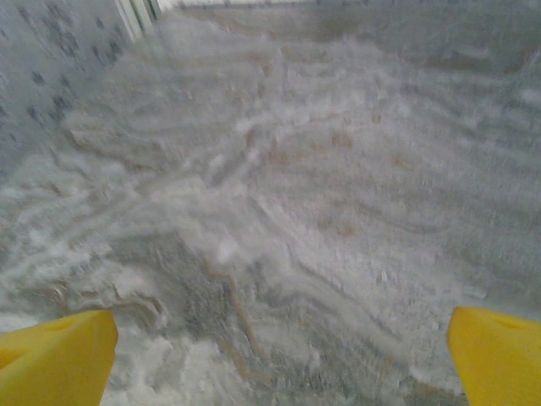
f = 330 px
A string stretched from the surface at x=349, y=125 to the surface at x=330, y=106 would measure 2.7 centimetres.
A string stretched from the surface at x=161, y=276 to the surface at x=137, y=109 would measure 16.6 centimetres.
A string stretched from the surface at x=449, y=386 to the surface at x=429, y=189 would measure 10.4 centimetres.
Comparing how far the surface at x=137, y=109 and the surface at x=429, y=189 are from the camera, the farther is the surface at x=137, y=109.
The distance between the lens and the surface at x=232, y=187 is 21.2 centimetres.
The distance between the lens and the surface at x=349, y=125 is 23.6 centimetres.
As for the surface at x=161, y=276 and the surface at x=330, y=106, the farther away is the surface at x=330, y=106.
